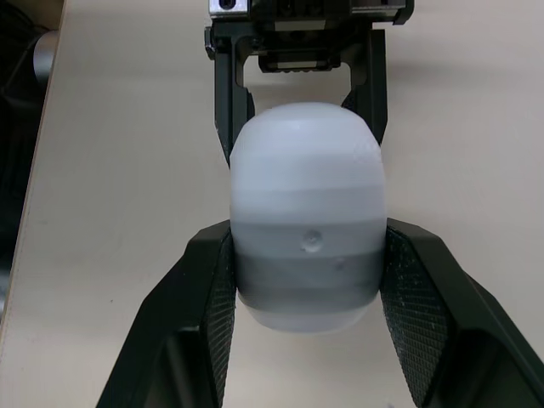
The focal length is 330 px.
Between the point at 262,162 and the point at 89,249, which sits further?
the point at 89,249

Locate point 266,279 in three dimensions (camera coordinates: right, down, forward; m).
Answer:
(-0.002, 0.018, 0.082)

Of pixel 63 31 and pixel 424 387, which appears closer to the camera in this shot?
pixel 424 387

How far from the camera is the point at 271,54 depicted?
148mm

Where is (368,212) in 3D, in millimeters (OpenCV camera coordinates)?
(23, 2, 81)

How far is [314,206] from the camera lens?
7.8 cm

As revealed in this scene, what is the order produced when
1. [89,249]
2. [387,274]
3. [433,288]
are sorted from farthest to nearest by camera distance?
[89,249] → [387,274] → [433,288]

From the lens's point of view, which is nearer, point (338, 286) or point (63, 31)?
point (338, 286)

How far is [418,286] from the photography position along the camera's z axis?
0.223 feet

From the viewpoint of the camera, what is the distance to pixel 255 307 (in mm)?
86

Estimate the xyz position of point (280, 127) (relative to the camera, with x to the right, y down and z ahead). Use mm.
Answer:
(2, -19, 82)

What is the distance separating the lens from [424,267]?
67 mm

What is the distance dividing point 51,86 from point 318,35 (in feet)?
0.540

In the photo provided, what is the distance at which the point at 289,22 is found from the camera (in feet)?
0.396

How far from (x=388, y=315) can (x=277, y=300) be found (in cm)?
3.0

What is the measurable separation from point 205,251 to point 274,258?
1.7 cm

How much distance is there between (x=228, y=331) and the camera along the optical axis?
0.254 ft

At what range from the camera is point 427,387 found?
0.213 feet

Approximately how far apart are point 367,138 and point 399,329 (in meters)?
0.047

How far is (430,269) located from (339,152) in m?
0.033

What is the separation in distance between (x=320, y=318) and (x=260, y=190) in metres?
0.035

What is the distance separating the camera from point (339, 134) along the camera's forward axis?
0.081 metres

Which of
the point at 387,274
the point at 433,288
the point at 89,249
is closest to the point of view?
the point at 433,288
